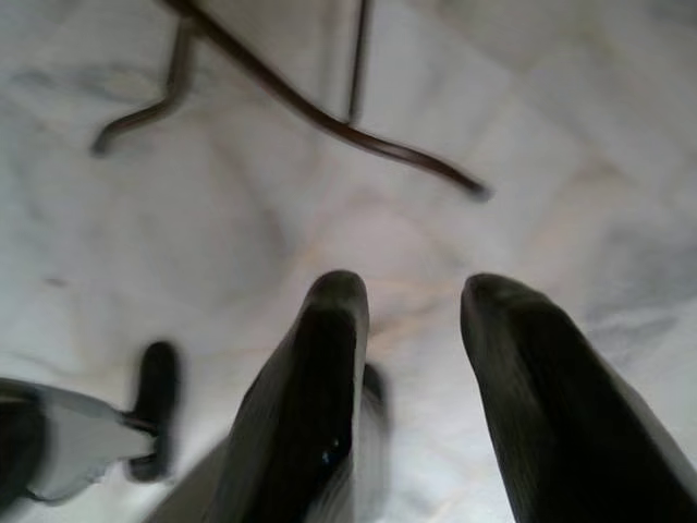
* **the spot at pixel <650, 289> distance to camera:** 63.3 centimetres
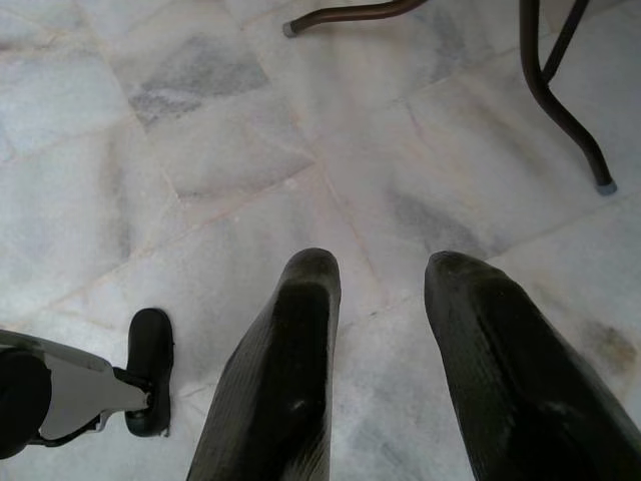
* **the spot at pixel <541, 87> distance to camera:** 57.5 centimetres
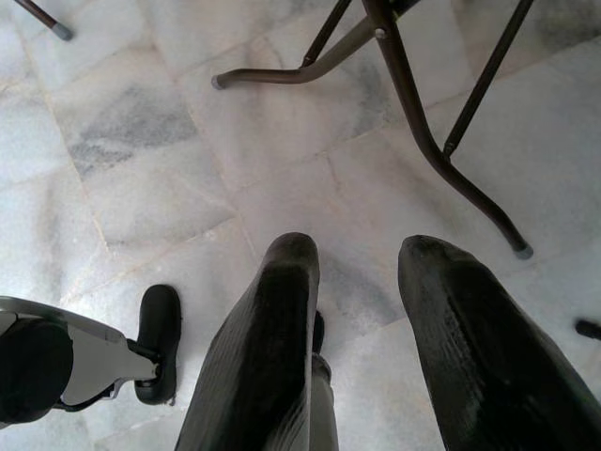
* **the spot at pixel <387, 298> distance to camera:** 65.1 centimetres
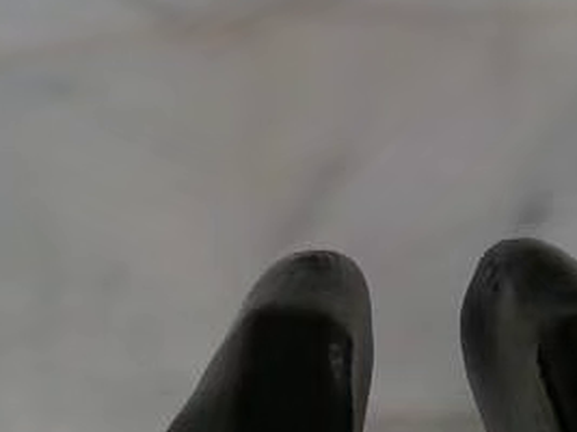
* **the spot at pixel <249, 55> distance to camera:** 78.8 centimetres
